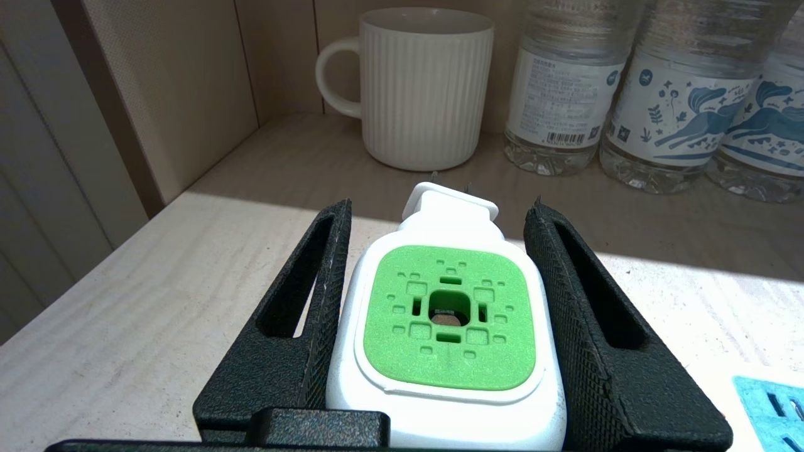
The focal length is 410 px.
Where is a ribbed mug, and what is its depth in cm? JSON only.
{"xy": [427, 88], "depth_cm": 27.8}
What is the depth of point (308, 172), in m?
0.305
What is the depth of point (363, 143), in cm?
33.2
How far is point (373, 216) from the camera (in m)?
0.266
